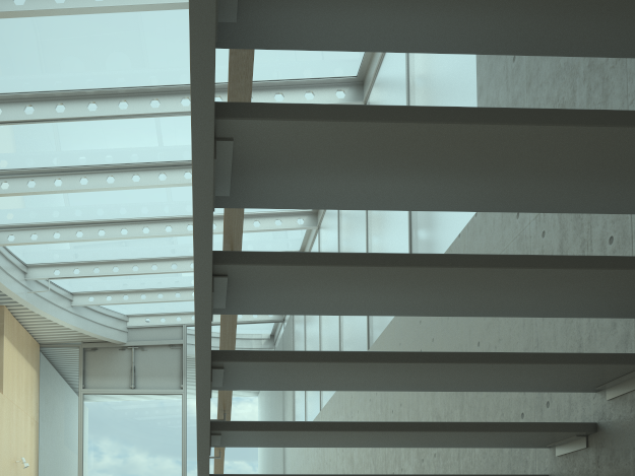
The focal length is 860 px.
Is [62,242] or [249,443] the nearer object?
[249,443]

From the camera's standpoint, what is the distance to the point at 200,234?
2.25 m

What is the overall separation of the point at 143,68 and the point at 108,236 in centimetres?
391

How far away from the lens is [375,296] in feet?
9.02

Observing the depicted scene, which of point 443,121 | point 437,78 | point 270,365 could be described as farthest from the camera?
point 437,78

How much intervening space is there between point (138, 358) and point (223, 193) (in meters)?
14.8

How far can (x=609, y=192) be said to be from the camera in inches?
97.9

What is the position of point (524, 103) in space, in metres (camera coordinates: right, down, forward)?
(0.98, -0.60, 4.62)

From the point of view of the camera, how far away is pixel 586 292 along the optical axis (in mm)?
2772

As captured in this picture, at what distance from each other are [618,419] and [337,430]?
1.03 metres

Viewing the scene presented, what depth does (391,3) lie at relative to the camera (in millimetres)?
1982

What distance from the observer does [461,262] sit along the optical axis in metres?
2.52

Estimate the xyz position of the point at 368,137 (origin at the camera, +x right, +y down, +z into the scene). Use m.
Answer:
(0.11, -0.21, 2.15)

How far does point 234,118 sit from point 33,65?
22.3 feet

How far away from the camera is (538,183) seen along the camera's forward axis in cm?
242

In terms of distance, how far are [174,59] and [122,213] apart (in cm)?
377

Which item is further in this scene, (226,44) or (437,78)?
(437,78)

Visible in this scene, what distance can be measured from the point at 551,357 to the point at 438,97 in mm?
3674

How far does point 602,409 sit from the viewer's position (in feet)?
11.1

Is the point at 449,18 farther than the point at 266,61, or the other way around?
the point at 266,61

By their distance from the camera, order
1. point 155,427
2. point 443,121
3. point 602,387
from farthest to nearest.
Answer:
point 155,427, point 602,387, point 443,121

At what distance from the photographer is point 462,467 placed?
505 centimetres

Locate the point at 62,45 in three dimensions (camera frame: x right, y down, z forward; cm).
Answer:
(-220, -160, 809)
